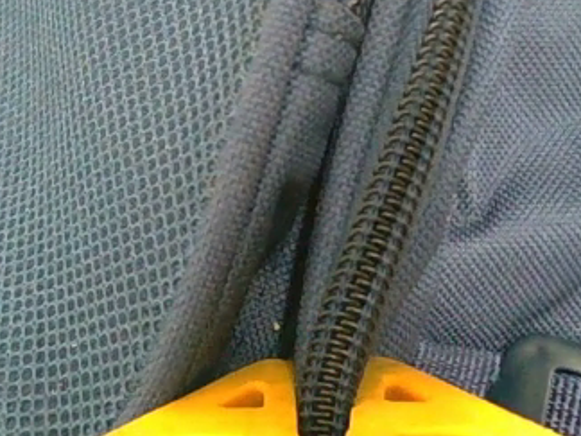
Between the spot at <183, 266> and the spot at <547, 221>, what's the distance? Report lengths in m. ~0.053 m
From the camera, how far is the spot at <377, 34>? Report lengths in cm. ~8.1 cm
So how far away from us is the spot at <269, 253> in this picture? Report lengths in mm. ~87 mm
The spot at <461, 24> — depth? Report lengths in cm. ~8.3 cm
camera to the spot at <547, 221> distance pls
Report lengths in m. ~0.102 m
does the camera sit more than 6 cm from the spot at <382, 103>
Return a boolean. true
